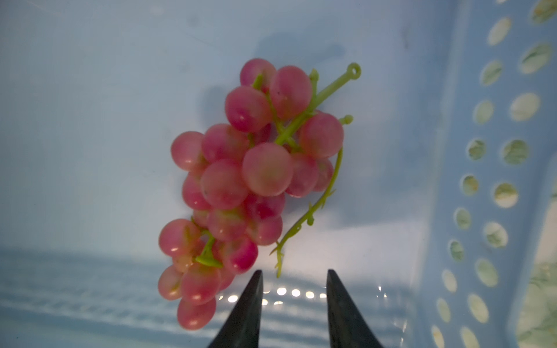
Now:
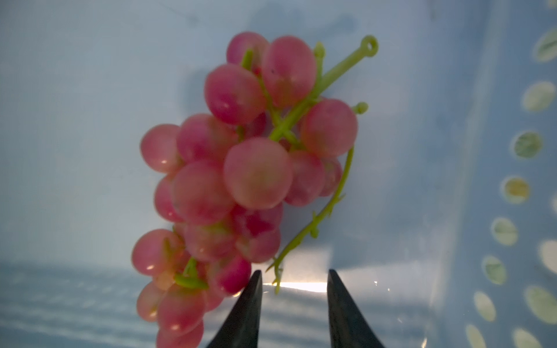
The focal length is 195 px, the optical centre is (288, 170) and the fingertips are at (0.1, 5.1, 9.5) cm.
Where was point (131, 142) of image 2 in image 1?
[159, 146]
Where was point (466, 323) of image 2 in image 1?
[437, 297]
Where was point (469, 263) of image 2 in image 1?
[439, 245]
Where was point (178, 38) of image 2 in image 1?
[198, 60]
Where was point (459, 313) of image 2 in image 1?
[432, 290]
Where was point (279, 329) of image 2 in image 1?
[280, 310]
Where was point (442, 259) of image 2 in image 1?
[418, 244]
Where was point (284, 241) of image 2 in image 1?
[286, 227]
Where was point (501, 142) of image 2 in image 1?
[460, 147]
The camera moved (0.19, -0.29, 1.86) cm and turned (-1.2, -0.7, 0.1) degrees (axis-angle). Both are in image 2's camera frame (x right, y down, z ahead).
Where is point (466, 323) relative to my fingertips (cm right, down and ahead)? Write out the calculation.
In image 1: (437, 297)
Lens distortion: small
With the camera's turn undone = (437, 297) rotated by (1.2, 0.7, -0.1) degrees = (439, 292)
Parallax in y = 292 − 323 = -31 px
Pixels from centre = 292 − 170 = 122 px
Depth = (focal length × move down − pixels from centre × move ahead) ÷ parallax = (195 × (-0.29) − 122 × 1.86) ÷ (-31) = (-56.55 − 226.92) ÷ (-31) = -283.47 ÷ (-31) = 9.1 cm
Right of the camera ≈ 8.3 cm
Down from the camera ≈ 6.8 cm
Offset = (right, down, depth) − fingertips = (8.3, 6.8, 9.1) − (0.1, 5.1, 9.5) = (8.2, 1.7, -0.4) cm
Is that point where the fingertips would close? no
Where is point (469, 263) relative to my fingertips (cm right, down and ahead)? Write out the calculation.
In image 1: (439, 245)
Lens distortion: small
With the camera's turn undone = (439, 245) rotated by (1.2, 0.7, -0.1) degrees = (442, 241)
Parallax in x = 442 − 469 = -27 px
Pixels from centre = 442 − 288 = 154 px
Depth = (focal length × move right − pixels from centre × move ahead) ÷ parallax = (195 × 0.19 − 154 × 1.86) ÷ (-27) = (37.05 − 286.44) ÷ (-27) = -249.39 ÷ (-27) = 9.2 cm
Right of the camera ≈ 8.6 cm
Down from the camera ≈ 4.2 cm
Offset = (right, down, depth) − fingertips = (8.6, 4.2, 9.2) − (0.1, 5.1, 9.5) = (8.5, -0.9, -0.3) cm
Is that point where the fingertips would close? no
